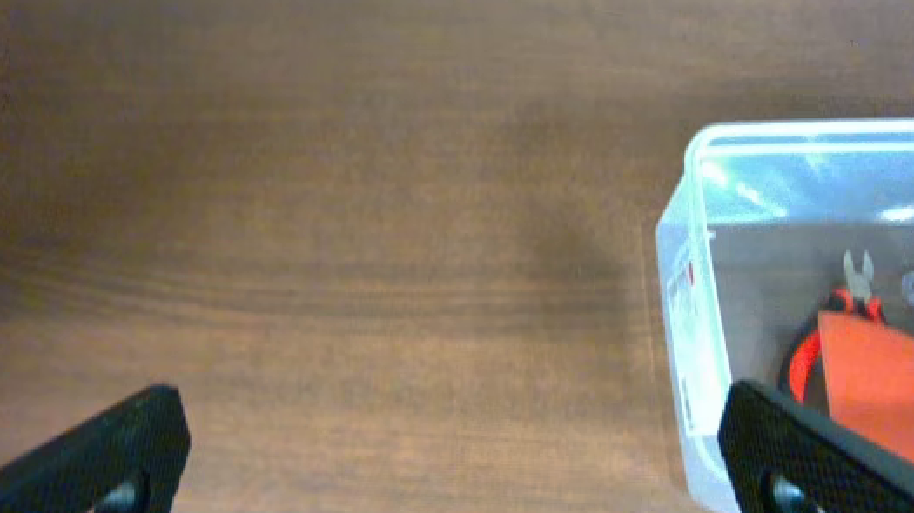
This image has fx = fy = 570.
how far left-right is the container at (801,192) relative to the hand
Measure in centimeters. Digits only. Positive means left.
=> -19.6
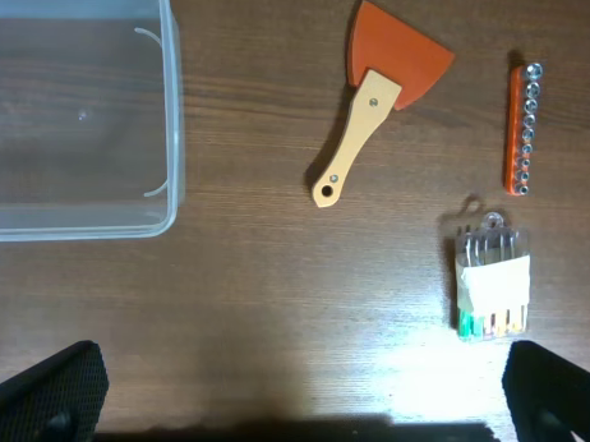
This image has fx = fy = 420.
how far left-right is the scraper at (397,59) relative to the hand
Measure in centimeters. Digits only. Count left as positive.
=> -8.7
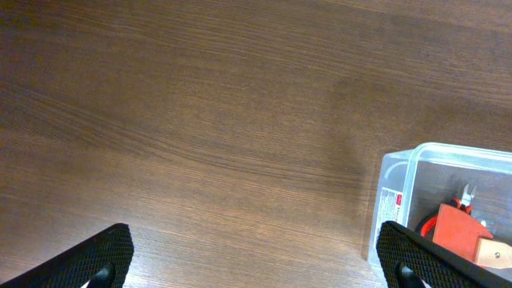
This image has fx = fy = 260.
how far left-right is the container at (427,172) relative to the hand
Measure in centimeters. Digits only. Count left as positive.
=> -24.2
